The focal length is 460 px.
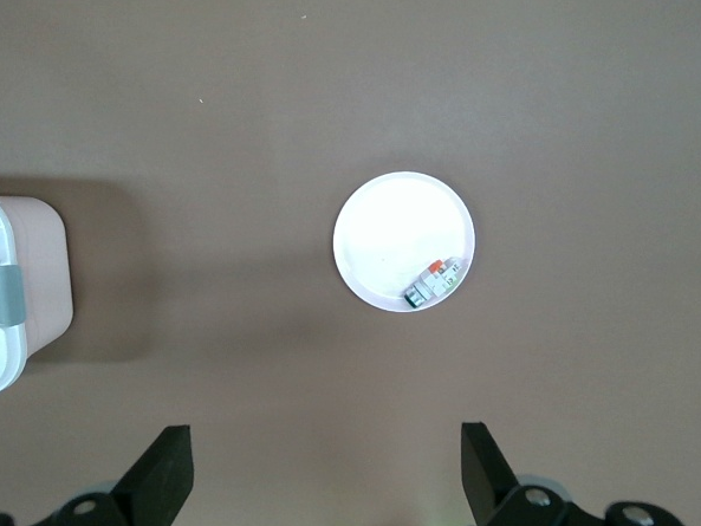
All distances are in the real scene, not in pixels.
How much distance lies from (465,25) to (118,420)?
723 millimetres

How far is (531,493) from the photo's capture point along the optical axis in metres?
0.104

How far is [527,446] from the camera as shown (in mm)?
661

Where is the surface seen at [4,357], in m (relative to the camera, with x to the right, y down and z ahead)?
(-0.372, 0.102, 0.492)

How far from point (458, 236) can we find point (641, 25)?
34.4 centimetres

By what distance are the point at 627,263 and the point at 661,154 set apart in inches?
5.80

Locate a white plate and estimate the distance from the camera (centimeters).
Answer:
(380, 233), 60.7 centimeters

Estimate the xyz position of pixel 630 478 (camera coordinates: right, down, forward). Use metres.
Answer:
(0.417, 0.320, 0.666)

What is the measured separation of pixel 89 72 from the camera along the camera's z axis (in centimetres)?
58.7

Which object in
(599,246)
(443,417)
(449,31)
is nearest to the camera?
(449,31)

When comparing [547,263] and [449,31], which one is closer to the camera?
[449,31]

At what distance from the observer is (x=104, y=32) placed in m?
0.577

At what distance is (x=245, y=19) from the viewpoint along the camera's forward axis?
22.47 inches

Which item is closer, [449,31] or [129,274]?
[449,31]

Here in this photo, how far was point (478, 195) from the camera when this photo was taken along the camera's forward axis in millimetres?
601

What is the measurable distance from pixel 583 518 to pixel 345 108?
0.551 meters

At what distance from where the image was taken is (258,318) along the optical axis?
2.092ft

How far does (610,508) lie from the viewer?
0.321 feet
